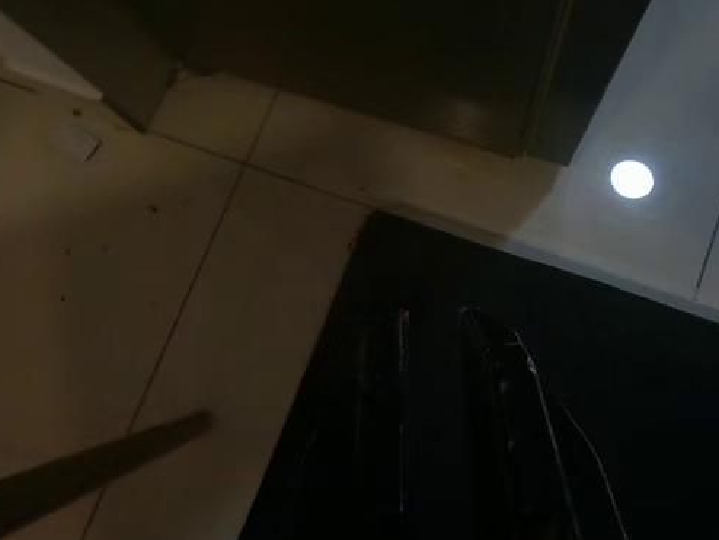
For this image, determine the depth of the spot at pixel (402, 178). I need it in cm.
81.3 centimeters, roughly.
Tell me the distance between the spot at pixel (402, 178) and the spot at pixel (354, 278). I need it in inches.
Roughly 6.2 inches in a straight line.
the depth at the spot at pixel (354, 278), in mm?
795 millimeters, roughly.
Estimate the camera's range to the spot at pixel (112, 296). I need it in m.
0.854 meters or so.
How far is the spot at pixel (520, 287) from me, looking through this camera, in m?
Depth: 0.734 meters.
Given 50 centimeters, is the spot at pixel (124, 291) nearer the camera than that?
no
